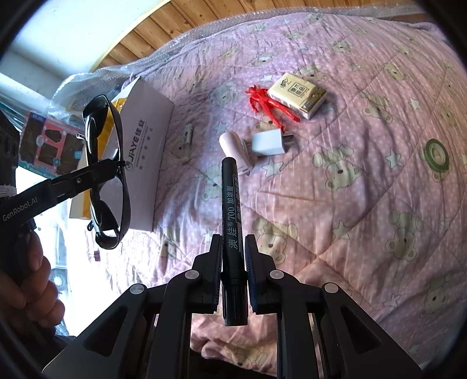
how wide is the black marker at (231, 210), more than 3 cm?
No.
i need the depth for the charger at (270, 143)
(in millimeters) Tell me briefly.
The depth of the charger at (270, 143) is 226 mm.
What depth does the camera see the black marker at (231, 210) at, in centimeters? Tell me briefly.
The black marker at (231, 210) has a depth from the camera of 12.5 cm.
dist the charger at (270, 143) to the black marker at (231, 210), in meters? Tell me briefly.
The Euclidean distance from the charger at (270, 143) to the black marker at (231, 210) measures 0.138 m.
